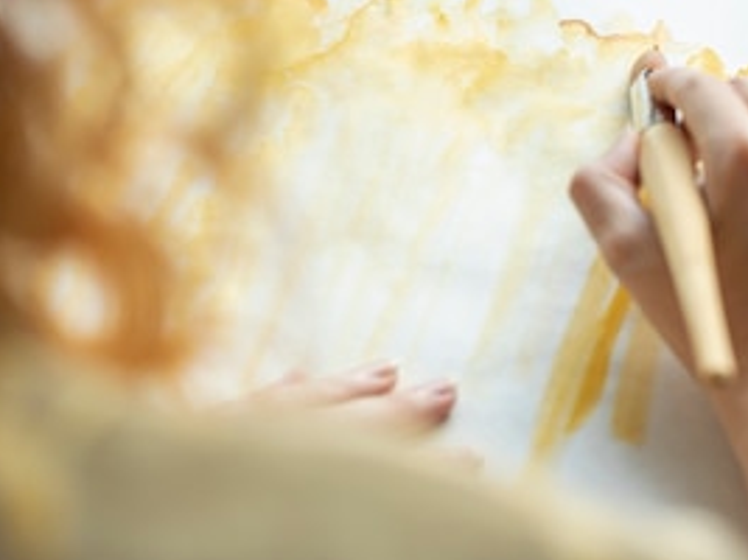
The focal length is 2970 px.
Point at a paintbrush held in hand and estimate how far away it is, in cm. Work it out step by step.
Location: (682, 225)
Edge pixels: (640, 54), (721, 382)
Apparent span = √((721 - 640)² + (382 - 54)²) = 338 px
True span ≈ 12.1 cm
Depth = focal length · true span / apparent span = 2970 · 12.1 / 338 = 106.3 cm
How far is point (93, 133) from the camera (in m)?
0.768
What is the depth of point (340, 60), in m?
1.202
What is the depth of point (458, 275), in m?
1.133
